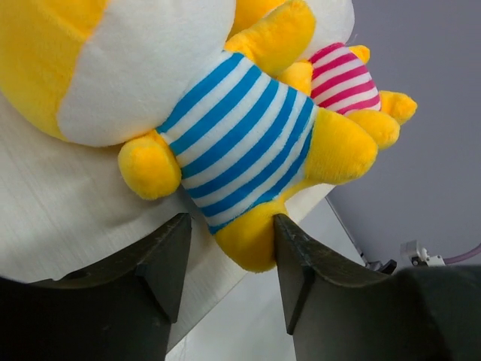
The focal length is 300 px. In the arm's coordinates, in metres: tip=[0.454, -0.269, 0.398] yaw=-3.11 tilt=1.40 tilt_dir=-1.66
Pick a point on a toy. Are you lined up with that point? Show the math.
Toy: at (146, 75)
Where the gripper would land if it went straight down: (231, 216)
Offset right in the picture ≈ -0.059 m
Offset up in the picture ≈ 0.035 m
Picture right, in the arm's axes = (cos(yaw), sin(yaw)) = (cos(-3.11), sin(-3.11)) = (-1.000, -0.032)
Picture up, in the arm's axes = (-sin(yaw), cos(yaw)) = (0.032, -1.000)
Move = offset right * picture right + offset up * picture up = -0.059 * (-1.000, -0.032) + 0.035 * (0.032, -1.000) = (0.060, -0.033) m
Target = tip + move = (0.454, -0.269) + (0.060, -0.033) = (0.514, -0.302) m
Distance to move = sqrt(0.060^2 + (-0.033)^2) = 0.068 m
Lined up (within 0.02 m)? 0.068 >= 0.02, so no
